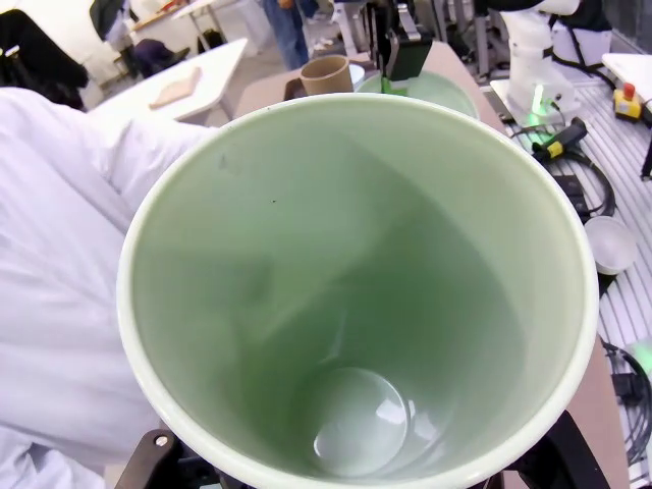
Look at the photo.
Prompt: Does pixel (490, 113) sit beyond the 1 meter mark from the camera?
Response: No

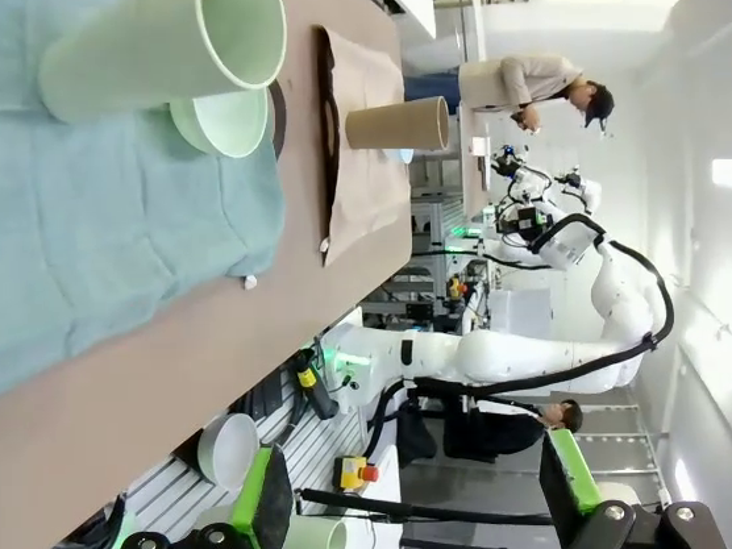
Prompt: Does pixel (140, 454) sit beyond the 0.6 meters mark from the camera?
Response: No

